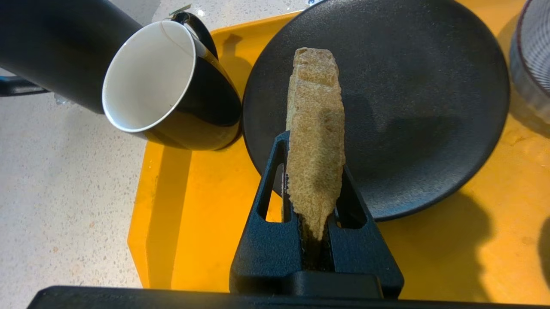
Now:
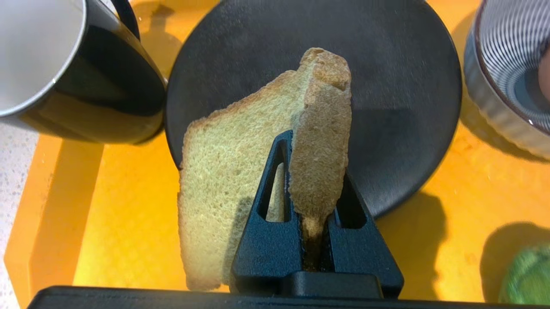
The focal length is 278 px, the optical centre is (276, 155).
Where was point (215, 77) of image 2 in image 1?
[281, 91]
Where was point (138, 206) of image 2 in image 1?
[222, 201]
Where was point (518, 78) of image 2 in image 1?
out of view
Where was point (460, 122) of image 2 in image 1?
[510, 116]
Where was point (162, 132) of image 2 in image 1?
[239, 139]
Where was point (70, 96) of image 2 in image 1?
[183, 114]
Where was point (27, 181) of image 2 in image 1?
[140, 182]
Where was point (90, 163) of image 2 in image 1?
[182, 167]
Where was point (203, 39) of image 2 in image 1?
[270, 60]
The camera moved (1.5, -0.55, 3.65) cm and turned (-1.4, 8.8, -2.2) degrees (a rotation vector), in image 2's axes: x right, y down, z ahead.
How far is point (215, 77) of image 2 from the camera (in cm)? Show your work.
In image 1: (281, 91)
Lens distortion: small
Without the rotation = (281, 91) rotated by (1.4, -8.8, 2.2) degrees = (241, 83)
Disparity in x = 241 − 215 = 26 px
Pixels from centre = 241 − 276 = -35 px
Depth = (focal length × move right − pixels from centre × move ahead) ÷ disparity = (278 × 1.5 − (-35) × 3.65) ÷ 26 = (417 − (-127.75)) ÷ 26 = 544.75 ÷ 26 = 21.0 cm
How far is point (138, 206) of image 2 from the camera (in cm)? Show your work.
In image 1: (222, 201)
Lens distortion: small
Without the rotation = (222, 201) rotated by (1.4, -8.8, 2.2) degrees = (175, 193)
Disparity in x = 175 − 138 = 37 px
Pixels from centre = 175 − 276 = -101 px
Depth = (focal length × move right − pixels from centre × move ahead) ÷ disparity = (278 × 1.5 − (-101) × 3.65) ÷ 37 = (417 − (-368.65)) ÷ 37 = 785.65 ÷ 37 = 21.2 cm
